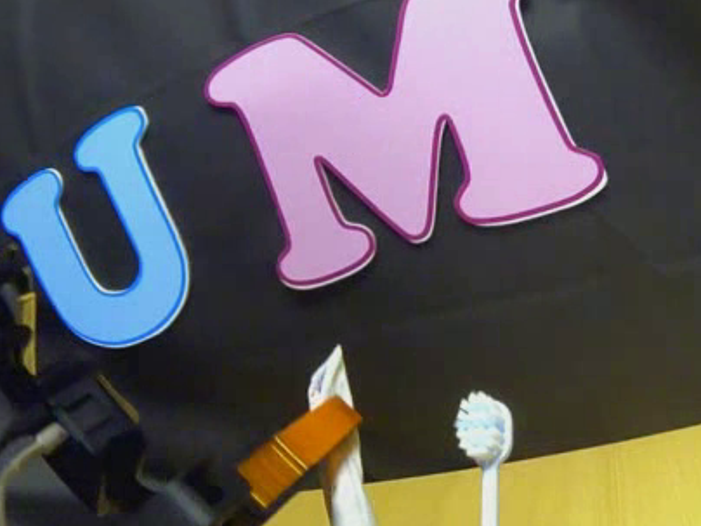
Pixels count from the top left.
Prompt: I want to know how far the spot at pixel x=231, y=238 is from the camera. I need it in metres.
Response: 0.679 m

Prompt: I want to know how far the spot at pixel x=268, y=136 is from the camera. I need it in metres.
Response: 0.627 m

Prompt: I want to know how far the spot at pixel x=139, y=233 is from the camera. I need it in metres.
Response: 0.705 m

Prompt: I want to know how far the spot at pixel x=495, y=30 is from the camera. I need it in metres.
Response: 0.517 m

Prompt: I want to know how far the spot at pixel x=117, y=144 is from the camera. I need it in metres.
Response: 0.683 m

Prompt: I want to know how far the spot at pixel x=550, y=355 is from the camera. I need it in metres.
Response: 0.598 m

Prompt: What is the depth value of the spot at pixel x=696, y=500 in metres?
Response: 0.421 m

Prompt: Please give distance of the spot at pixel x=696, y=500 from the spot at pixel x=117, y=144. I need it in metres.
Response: 0.830 m

